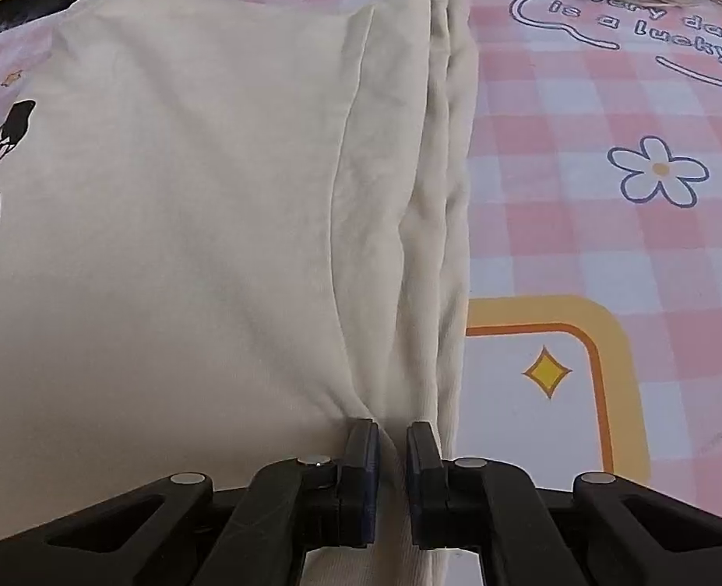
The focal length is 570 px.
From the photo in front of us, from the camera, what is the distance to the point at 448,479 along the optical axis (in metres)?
0.098

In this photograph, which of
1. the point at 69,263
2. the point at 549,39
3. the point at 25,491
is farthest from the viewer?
the point at 549,39

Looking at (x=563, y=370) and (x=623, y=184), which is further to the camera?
(x=623, y=184)

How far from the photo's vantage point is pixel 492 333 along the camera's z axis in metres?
0.189

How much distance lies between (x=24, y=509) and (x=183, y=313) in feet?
0.275

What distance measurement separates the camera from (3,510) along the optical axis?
150mm

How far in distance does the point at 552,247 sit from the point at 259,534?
163 millimetres

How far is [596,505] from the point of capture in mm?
76

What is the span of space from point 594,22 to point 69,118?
27.6cm

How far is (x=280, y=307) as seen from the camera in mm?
177

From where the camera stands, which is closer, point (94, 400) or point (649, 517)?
point (649, 517)

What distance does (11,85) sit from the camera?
367mm

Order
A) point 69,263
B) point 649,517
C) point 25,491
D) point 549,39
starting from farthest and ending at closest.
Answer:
1. point 549,39
2. point 69,263
3. point 25,491
4. point 649,517

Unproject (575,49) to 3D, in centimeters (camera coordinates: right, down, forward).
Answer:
(11.0, -12.7, 26.8)

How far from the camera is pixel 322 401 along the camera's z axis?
0.516 feet

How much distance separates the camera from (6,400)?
17.2 cm

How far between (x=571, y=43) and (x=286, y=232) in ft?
0.632

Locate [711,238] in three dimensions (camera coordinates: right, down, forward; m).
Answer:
(0.134, -0.021, 0.193)

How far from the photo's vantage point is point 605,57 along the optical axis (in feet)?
0.855

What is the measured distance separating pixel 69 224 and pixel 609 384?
20.4cm

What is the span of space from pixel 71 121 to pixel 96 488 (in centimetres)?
16.8

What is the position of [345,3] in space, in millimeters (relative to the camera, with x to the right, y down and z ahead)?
(-11, -178, 326)

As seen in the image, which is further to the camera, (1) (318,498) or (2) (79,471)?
(2) (79,471)
